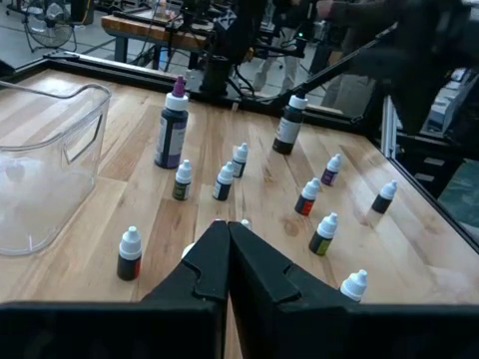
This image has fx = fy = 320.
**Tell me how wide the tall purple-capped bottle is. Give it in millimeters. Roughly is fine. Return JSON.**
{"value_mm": 34}

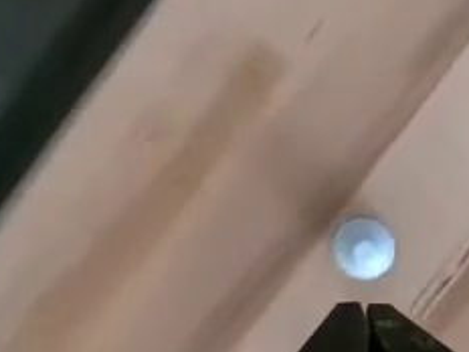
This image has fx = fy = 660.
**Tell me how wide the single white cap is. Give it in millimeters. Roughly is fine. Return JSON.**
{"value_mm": 19}

